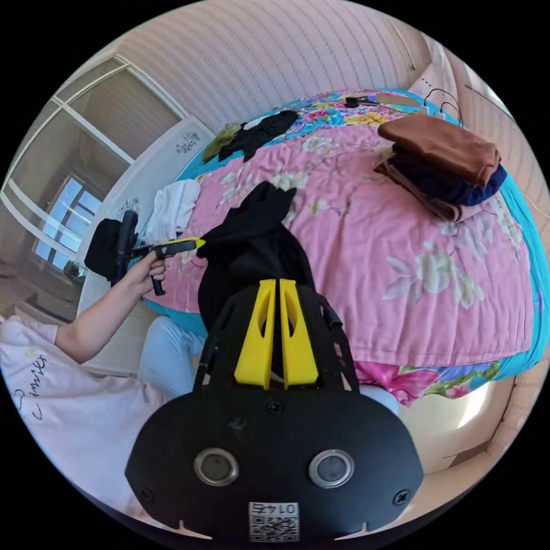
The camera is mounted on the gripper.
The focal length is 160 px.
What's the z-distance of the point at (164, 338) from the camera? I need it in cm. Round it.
It's 53 cm away.
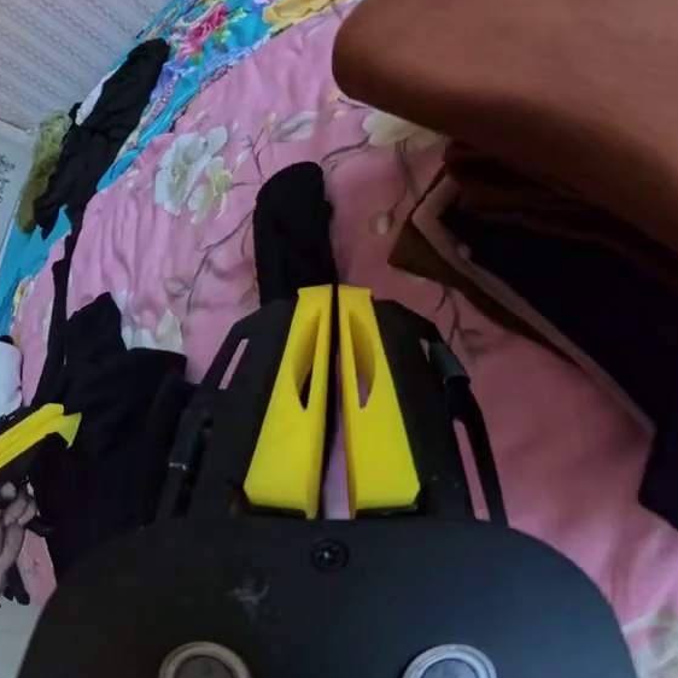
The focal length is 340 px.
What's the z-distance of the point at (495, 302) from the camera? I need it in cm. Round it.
It's 19 cm away.
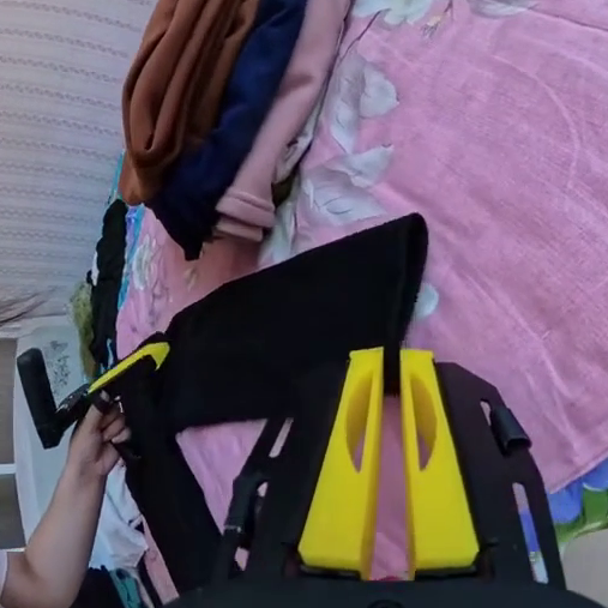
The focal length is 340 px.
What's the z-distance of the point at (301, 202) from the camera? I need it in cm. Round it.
It's 30 cm away.
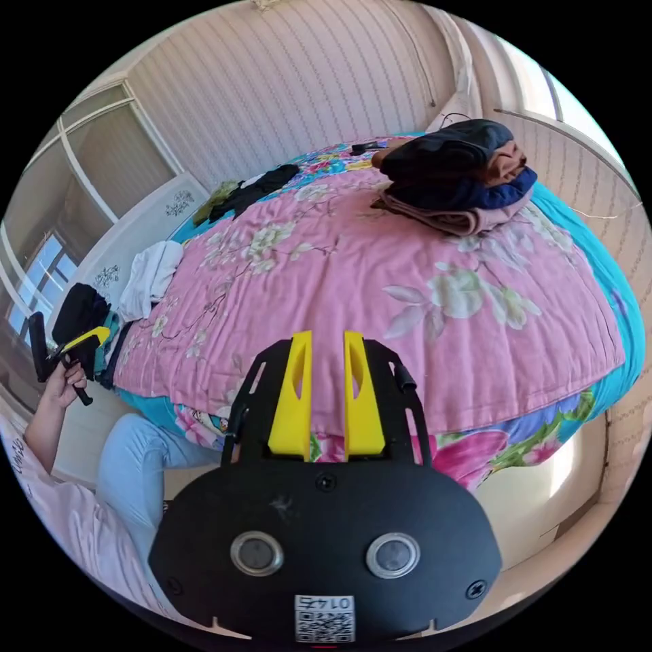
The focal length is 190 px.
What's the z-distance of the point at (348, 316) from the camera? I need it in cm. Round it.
It's 26 cm away.
